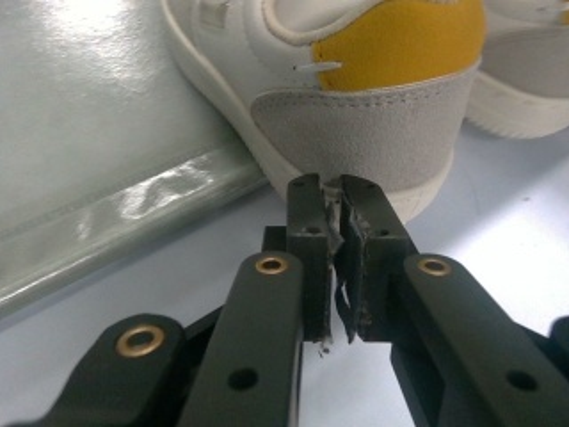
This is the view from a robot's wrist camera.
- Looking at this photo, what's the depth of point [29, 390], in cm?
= 11.1
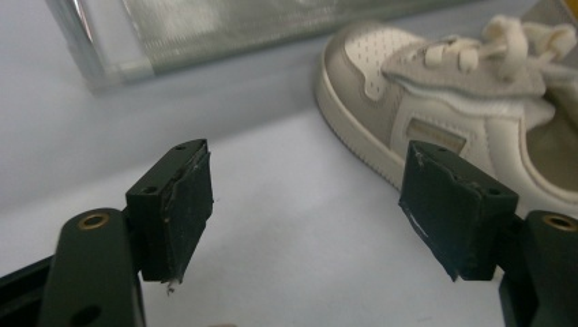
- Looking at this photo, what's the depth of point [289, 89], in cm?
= 18.5
